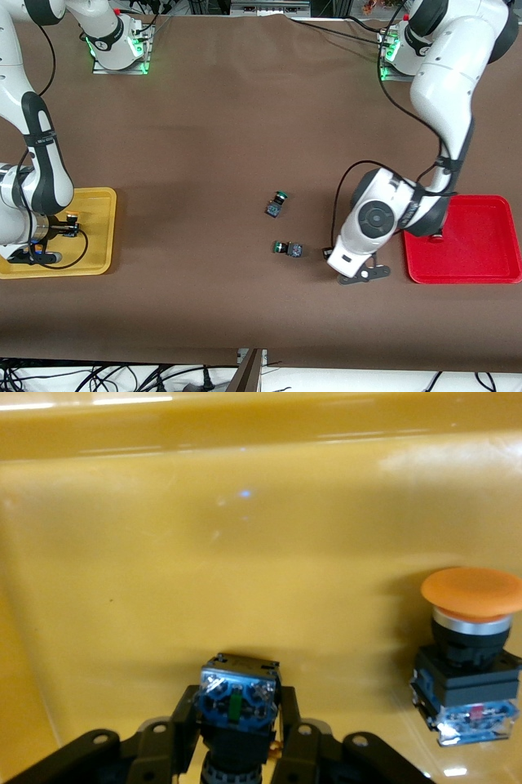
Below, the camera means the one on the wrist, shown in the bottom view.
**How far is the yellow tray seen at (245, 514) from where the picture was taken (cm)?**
14.1 cm

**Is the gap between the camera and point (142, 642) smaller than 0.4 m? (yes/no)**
yes

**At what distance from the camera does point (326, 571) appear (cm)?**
15.1 cm

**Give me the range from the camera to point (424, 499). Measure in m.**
0.141 m

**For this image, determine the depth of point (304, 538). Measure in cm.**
14.6 cm

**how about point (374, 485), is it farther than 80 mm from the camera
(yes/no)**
yes

